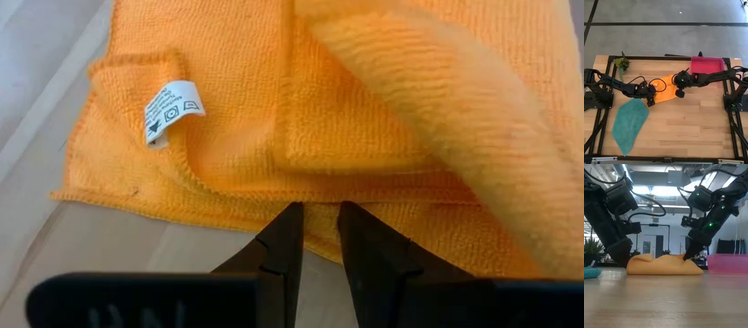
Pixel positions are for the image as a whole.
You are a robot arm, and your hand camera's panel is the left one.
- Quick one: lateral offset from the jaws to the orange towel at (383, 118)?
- right by 0.7 inches
